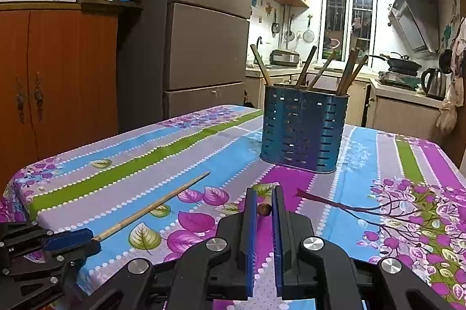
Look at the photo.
**Would you say the blue slotted utensil holder located at (300, 131) is narrower than 2.4 in? Reply YES or NO.**
NO

**What is the depth of the blue slotted utensil holder located at (300, 131) relative to the tall grey fridge located at (197, 10), as seen from the camera: closer or farther?**
closer

**Relative to the tall grey fridge located at (197, 10), tell me if the blue slotted utensil holder located at (300, 131) is right or left in the image.**
right

**Take the blue slotted utensil holder located at (300, 131) as the reference point: in the frame, is the tall grey fridge located at (197, 10) up or down from it?**
up

